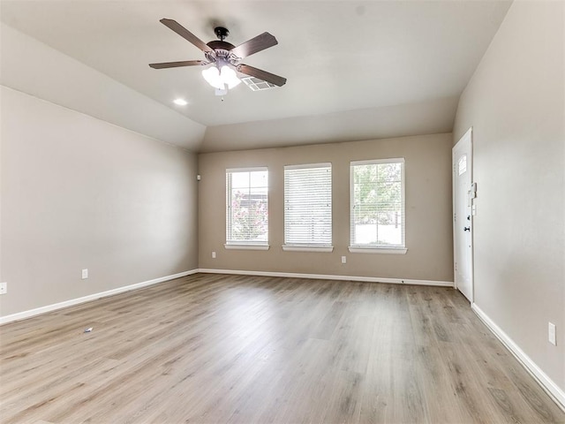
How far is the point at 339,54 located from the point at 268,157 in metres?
3.28

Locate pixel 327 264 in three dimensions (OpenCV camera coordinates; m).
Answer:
(0.87, 1.03, 5.93)

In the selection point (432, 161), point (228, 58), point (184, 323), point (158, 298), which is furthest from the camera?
point (432, 161)

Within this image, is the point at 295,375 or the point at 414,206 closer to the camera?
the point at 295,375

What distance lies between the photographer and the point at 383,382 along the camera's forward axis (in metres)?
2.12

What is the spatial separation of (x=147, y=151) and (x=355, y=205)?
394 cm

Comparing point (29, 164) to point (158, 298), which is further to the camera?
point (158, 298)

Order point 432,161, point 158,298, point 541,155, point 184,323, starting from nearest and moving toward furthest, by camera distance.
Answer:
point 541,155
point 184,323
point 158,298
point 432,161

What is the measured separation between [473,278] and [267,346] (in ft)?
9.31

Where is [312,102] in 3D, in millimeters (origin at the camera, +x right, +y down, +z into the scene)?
(457, -1700, 4676)

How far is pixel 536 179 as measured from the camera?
7.23 ft

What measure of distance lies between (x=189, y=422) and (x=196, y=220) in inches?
211

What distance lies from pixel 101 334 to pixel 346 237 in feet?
13.7

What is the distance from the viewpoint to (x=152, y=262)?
5496 mm

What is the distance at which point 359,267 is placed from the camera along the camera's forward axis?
5.70 metres

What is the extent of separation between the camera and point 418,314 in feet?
12.0

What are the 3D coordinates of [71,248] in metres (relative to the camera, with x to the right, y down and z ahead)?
(-2.88, 0.50, 4.13)

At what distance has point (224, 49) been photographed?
2744 mm

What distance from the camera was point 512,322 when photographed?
8.68 ft

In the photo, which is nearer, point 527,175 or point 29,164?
point 527,175

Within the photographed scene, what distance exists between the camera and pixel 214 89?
428 centimetres

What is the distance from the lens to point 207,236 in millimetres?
6773

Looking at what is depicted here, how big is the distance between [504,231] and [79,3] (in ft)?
13.9
